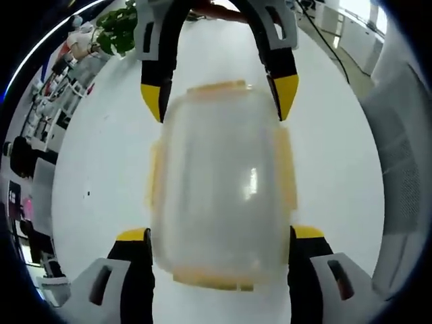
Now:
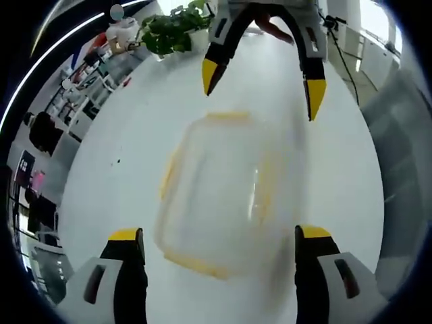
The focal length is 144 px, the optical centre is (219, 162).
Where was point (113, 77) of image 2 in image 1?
[81, 82]
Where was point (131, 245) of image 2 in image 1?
on the gripper
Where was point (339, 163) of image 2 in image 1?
[341, 178]
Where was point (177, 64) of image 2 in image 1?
[139, 61]
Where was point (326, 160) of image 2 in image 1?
[327, 178]
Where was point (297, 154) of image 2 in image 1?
[293, 176]
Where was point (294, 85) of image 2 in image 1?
hidden
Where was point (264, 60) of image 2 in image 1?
[238, 43]
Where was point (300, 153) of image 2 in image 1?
[296, 174]
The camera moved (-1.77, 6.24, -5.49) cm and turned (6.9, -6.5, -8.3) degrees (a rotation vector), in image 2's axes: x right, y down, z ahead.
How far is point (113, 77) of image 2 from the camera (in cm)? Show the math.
Same point in image 1: (81, 82)
Lens distortion: too large to triangulate
Depth ≈ 163.1 cm
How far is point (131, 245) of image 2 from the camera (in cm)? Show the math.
Same point in image 1: it moves with the camera, so can't triangulate
Depth ≈ 6.7 cm
